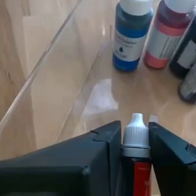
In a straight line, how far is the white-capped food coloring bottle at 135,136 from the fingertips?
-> 0.018 meters
